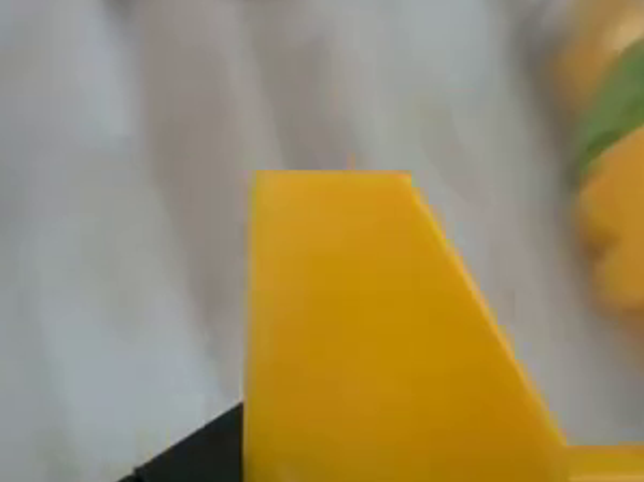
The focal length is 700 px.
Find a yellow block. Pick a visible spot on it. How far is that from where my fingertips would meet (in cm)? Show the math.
Where the fingertips would meet: pixel (479, 421), depth ≈ 10.9 cm
Yellow block: pixel (369, 448), depth ≈ 7.8 cm
Ahead = object depth − fingertip depth = 7.8 − 10.9 = -3.1 cm
Right of the fingertips ≈ -1.5 cm
Down from the fingertips ≈ -0.2 cm
Distance = √(ahead² + right² + down²) = √((-3.1)² + (-1.5)² + (-0.2)²) = 3.4 cm
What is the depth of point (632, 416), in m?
0.296
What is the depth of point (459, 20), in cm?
32.1
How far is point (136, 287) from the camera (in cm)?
22.3
